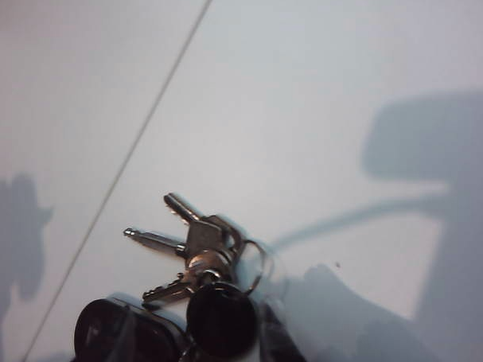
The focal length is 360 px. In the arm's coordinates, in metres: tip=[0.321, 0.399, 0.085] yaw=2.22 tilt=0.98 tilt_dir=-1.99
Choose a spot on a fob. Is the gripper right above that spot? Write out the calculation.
Fob: pixel (126, 333)
Where the gripper would land: (279, 301)
Offset right in the image ~ -0.009 m
Offset up in the image ~ -0.004 m
Image right, in the arm's axes = (cos(yaw), sin(yaw)) = (cos(2.22), sin(2.22)) = (-0.605, 0.797)
Image up, in the arm's axes = (-sin(yaw), cos(yaw)) = (-0.797, -0.605)
Move = offset right * image right + offset up * image up = -0.009 * (-0.605, 0.797) + (-0.004) * (-0.797, -0.605) = (0.009, -0.005) m
Target = tip + move = (0.321, 0.399) + (0.009, -0.005) = (0.330, 0.394) m
Length of the move = sqrt(0.009**2 + (-0.005)**2) = 0.010 m
Lined up (within 0.02 m)? 0.010 < 0.02, so yes
